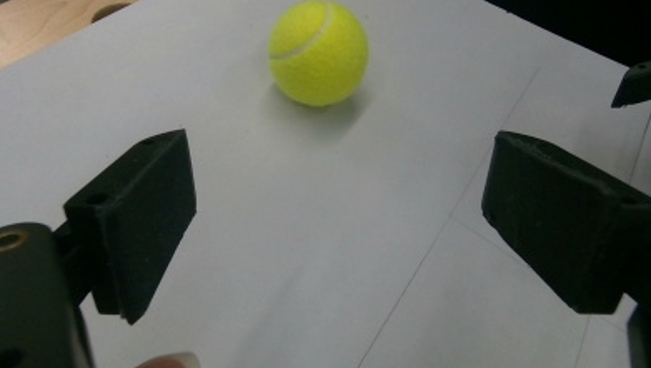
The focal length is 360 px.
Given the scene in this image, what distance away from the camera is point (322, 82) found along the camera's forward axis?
0.722 ft

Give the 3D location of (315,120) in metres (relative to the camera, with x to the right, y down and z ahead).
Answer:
(-0.007, -0.045, 0.256)

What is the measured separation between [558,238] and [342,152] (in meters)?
0.174

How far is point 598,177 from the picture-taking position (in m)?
0.072

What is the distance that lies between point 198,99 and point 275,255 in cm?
12.7

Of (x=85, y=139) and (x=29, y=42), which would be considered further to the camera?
(x=29, y=42)

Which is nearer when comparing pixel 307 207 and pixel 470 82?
pixel 307 207

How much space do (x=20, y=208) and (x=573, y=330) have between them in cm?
31.3

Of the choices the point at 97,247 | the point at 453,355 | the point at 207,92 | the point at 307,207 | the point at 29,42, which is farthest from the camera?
the point at 29,42

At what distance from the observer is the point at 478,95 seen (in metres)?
0.293

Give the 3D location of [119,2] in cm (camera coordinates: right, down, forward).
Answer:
(-19.1, -16.8, 32.5)

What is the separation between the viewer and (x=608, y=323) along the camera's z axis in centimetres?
20.8

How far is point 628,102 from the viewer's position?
0.699 ft

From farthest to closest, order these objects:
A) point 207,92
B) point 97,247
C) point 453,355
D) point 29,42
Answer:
1. point 29,42
2. point 207,92
3. point 453,355
4. point 97,247

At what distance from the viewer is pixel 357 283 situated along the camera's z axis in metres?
0.200

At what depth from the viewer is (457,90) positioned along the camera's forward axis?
293mm

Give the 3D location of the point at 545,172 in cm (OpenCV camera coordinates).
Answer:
(4.8, -0.3, 8.0)

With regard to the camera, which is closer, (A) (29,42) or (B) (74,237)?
(B) (74,237)

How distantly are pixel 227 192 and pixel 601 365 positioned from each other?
0.227 m

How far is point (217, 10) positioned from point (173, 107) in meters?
0.113

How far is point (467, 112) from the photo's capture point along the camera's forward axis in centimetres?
28.1

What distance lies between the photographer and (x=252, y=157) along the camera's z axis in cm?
23.2

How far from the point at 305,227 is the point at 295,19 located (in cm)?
12.4
